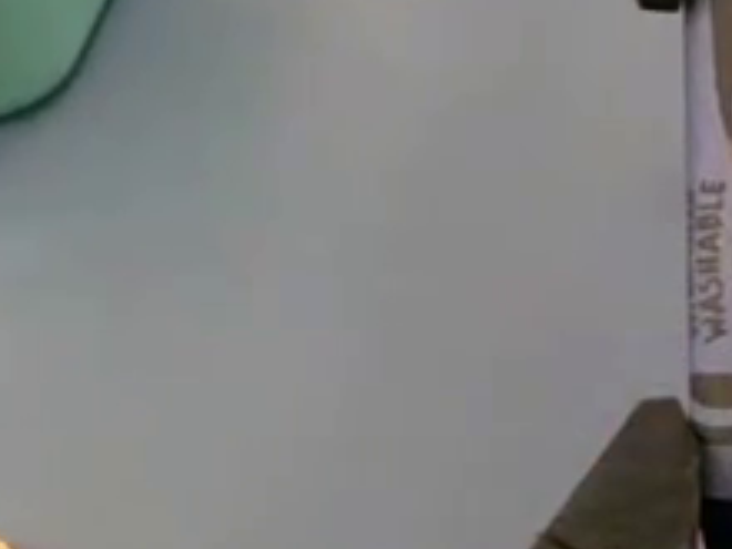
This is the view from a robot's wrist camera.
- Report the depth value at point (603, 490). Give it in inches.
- around 3.2 in
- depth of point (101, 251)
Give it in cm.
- around 29.1 cm
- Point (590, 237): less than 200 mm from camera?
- no
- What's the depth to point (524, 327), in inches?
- around 9.5 in
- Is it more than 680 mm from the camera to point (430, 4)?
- no
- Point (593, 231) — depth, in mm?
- around 255 mm
